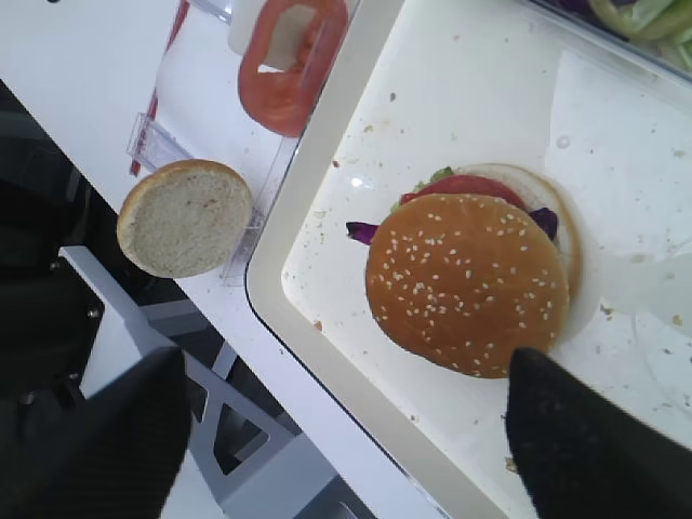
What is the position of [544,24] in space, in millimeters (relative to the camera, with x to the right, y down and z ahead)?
(90, -101, 246)

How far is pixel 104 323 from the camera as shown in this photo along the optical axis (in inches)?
17.85

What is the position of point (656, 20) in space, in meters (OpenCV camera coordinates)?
(0.118, -0.086, 0.204)

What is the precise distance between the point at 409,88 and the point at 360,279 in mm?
114

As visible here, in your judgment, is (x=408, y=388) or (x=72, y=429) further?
(x=408, y=388)

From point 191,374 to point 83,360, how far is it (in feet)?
0.307

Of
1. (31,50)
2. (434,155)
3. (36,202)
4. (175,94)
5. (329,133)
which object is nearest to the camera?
(434,155)

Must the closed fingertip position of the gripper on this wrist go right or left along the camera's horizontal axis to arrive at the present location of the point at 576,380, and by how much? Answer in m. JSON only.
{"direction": "right", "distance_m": 0.044}

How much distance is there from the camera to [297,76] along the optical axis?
0.304 meters

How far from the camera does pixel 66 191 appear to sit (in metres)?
1.849

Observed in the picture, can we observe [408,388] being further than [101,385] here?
No

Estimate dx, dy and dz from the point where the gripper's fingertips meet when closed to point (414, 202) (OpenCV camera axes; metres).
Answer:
(0.029, -0.051, 0.109)

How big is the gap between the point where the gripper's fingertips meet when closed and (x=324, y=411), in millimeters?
240

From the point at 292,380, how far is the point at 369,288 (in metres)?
0.146

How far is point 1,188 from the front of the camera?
1.658 m

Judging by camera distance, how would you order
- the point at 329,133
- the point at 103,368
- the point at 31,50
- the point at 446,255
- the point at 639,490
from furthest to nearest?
the point at 31,50 > the point at 103,368 > the point at 329,133 > the point at 446,255 > the point at 639,490

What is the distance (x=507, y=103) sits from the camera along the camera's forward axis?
0.259 m

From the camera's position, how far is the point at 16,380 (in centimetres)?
42.7

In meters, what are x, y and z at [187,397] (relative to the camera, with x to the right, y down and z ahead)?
(-0.036, 0.035, 0.120)

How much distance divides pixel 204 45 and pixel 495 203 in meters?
0.275

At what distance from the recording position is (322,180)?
33.1 centimetres

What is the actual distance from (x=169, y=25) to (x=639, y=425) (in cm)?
43.1

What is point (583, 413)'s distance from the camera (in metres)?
0.088

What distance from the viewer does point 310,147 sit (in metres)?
0.314

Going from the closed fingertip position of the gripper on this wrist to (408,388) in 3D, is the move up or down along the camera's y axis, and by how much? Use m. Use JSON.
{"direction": "down", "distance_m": 0.051}

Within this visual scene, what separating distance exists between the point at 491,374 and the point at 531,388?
0.419 ft
